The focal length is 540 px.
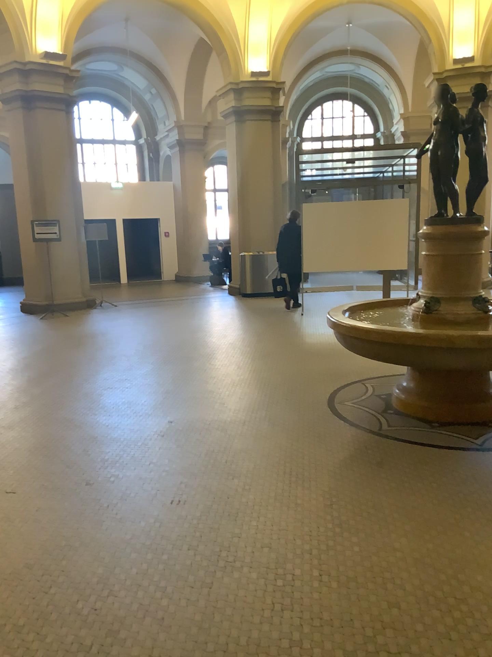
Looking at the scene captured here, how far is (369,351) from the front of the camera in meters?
4.04

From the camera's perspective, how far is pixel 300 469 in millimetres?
3451

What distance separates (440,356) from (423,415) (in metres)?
0.70

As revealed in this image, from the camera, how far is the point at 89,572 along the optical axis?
2.46 meters

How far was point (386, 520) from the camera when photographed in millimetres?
2820

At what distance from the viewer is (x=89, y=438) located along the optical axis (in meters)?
4.05

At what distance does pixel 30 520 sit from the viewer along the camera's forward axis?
9.58ft

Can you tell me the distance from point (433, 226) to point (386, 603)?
2.95m

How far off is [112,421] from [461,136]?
364 centimetres

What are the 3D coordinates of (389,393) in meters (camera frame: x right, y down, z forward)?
(1.30, 0.64, 4.89)

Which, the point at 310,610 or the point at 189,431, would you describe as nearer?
the point at 310,610

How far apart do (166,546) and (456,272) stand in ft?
9.75

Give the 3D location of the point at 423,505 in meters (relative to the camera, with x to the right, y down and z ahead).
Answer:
(0.97, 1.00, 2.96)

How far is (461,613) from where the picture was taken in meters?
2.13

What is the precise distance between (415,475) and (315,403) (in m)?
1.45

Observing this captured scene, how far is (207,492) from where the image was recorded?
10.5 ft

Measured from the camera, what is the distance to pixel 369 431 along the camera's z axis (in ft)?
13.2

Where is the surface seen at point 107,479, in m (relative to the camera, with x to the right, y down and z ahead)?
(-0.85, 0.99, 3.38)

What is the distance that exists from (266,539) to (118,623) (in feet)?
2.71
